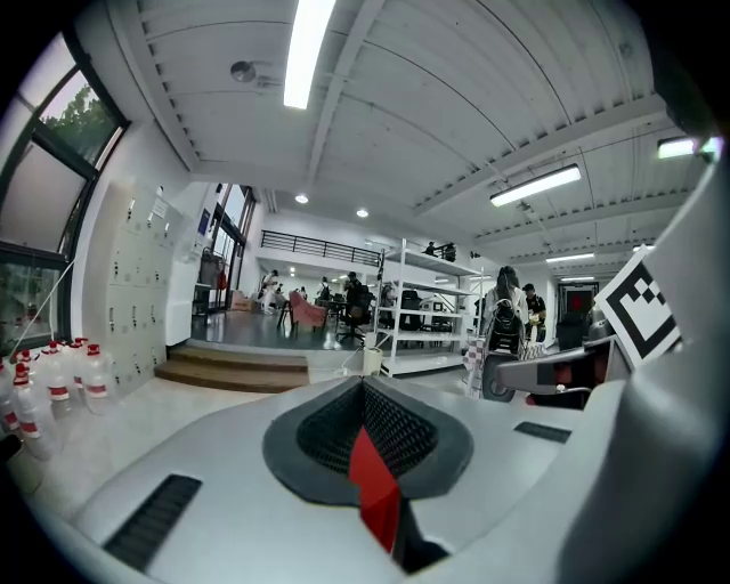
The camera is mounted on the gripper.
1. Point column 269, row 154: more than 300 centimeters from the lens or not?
No
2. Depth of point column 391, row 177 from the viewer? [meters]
2.183
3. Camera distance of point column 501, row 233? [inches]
115.1
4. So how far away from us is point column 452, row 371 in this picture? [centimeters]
264.9
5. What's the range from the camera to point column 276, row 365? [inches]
74.1
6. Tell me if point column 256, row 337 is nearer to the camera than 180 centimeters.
No
